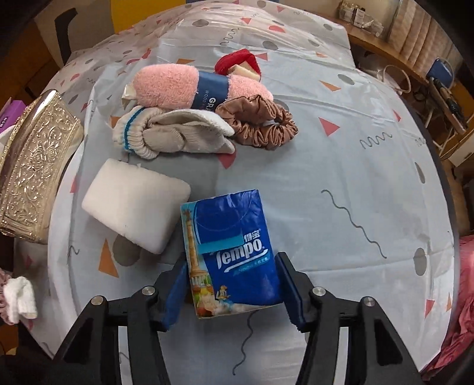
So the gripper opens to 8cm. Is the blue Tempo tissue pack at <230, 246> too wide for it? No.
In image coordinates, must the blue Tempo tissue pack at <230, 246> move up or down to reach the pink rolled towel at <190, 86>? Up.
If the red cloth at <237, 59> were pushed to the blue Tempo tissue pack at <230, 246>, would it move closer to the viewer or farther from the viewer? Closer.
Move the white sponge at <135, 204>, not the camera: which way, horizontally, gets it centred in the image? Right.
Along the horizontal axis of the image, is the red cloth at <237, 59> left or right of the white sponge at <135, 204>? Right.
